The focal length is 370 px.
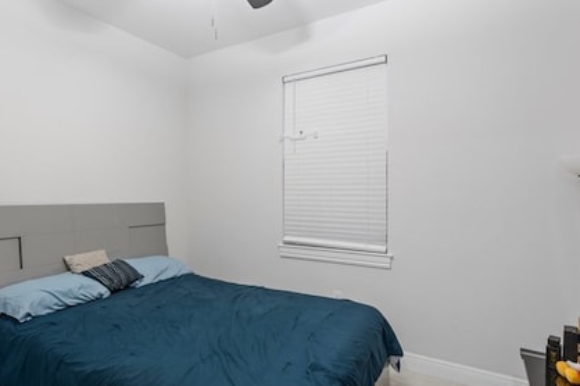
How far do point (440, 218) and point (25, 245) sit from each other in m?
3.07

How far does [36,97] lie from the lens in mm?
2618

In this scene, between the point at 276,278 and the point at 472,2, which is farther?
the point at 276,278

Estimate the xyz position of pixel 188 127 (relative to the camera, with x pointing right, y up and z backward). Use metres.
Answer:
(-1.20, 0.76, -4.15)

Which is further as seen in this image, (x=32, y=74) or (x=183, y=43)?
(x=183, y=43)

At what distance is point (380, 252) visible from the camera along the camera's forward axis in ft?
10.4

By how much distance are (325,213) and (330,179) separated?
302mm

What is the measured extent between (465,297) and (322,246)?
3.70 feet

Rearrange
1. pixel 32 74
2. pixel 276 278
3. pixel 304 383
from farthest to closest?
pixel 276 278 → pixel 32 74 → pixel 304 383

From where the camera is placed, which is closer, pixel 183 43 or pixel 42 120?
pixel 42 120

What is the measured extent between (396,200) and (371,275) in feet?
2.14

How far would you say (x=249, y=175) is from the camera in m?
3.77

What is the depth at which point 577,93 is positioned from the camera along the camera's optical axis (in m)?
2.68

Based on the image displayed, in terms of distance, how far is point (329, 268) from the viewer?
337 cm

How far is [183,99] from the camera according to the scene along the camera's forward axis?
415 cm

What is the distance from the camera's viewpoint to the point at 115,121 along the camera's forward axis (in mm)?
3288

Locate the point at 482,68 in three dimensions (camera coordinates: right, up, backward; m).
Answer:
(1.31, 0.87, -2.90)

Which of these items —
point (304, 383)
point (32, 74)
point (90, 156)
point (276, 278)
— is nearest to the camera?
point (304, 383)

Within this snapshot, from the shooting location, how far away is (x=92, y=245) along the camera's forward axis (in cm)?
288

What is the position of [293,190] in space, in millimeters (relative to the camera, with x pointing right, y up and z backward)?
(6, 16, -3547)

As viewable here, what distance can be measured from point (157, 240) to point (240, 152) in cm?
125

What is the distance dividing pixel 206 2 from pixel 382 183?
6.78 ft

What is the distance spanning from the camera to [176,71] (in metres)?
4.04
